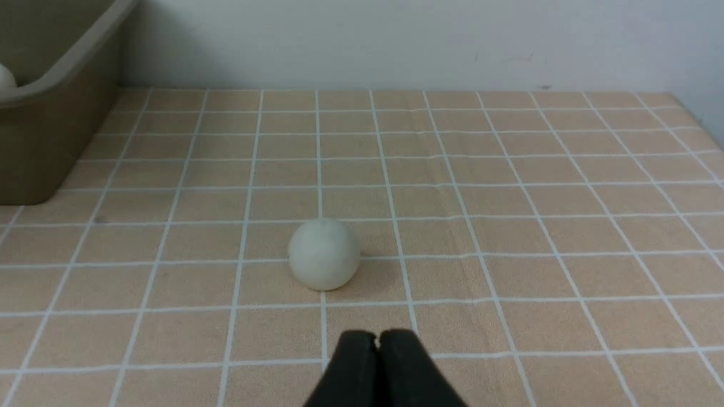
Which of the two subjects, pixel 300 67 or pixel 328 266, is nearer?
pixel 328 266

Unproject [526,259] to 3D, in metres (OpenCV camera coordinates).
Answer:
(0.097, 0.033, 0.382)

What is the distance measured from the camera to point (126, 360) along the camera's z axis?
0.311 m

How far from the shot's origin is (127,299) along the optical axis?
13.63 inches

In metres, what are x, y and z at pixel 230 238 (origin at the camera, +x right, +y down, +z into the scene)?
(-0.080, 0.021, 0.394)

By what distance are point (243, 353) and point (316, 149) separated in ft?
0.693

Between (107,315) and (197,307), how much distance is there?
4.6cm

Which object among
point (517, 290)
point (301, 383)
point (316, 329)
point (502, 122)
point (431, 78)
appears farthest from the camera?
point (431, 78)

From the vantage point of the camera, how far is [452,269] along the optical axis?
1.223 ft

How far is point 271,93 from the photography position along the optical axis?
57.6 cm

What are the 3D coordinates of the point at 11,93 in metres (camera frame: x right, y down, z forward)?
(-0.187, -0.059, 0.346)

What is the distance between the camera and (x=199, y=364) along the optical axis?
1.015 ft

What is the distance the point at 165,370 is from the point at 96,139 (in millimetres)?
250

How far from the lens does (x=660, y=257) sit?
0.387 metres

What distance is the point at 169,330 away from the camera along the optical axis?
0.328 meters

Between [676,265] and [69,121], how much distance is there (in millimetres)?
386

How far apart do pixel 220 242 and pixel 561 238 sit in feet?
0.686

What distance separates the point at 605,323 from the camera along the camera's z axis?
0.339 metres

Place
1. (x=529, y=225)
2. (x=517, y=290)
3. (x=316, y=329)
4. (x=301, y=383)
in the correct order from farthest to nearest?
(x=529, y=225) > (x=517, y=290) > (x=316, y=329) > (x=301, y=383)

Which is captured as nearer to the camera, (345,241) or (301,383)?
(301,383)

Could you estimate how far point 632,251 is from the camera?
0.392 metres

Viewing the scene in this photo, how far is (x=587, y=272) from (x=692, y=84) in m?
0.312

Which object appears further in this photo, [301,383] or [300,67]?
[300,67]
